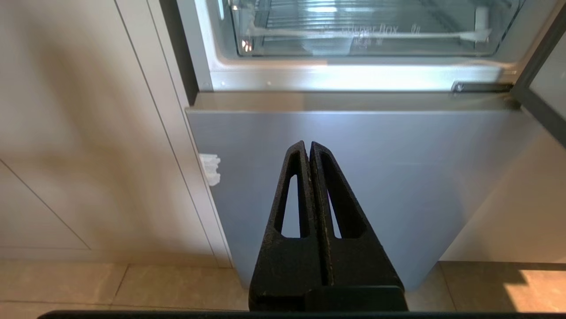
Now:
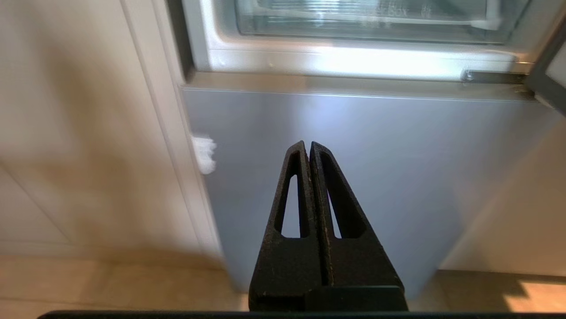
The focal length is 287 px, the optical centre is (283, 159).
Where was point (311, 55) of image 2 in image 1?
[308, 73]
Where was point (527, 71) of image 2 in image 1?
[514, 81]
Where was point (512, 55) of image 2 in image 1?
[500, 65]
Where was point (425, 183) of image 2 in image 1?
[421, 186]
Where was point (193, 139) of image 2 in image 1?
[199, 155]
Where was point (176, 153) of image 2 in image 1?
[183, 164]
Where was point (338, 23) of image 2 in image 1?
[332, 41]
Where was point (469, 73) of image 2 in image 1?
[459, 85]
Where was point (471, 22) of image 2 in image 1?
[460, 34]
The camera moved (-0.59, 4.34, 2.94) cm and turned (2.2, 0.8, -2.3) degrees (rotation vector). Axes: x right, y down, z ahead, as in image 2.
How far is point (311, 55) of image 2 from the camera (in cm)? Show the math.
Match in image 1: (308, 73)
Lens distortion: small
Corrected for the turn = (308, 73) rotated by (-2.2, -0.8, 2.3) degrees = (307, 86)
Disparity in y = 86 - 55 = 31 px
Pixels from centre = 86 - 159 = -73 px
Depth = (focal length × move down - pixels from centre × move ahead) / disparity = (287 × 4.34 - (-73) × 2.94) / 31 = (1245.58 - (-214.62)) / 31 = 1460.2 / 31 = 47.1 cm
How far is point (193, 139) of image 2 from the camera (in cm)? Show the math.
Match in image 1: (199, 155)
Lens distortion: small
Corrected for the turn = (199, 155) rotated by (-2.2, -0.8, 2.3) degrees = (195, 163)
Disparity in y = 163 - 139 = 24 px
Pixels from centre = 163 - 159 = 4 px
Depth = (focal length × move down - pixels from centre × move ahead) / disparity = (287 × 4.34 - 4 × 2.94) / 24 = (1245.58 - 11.76) / 24 = 1233.82 / 24 = 51.4 cm
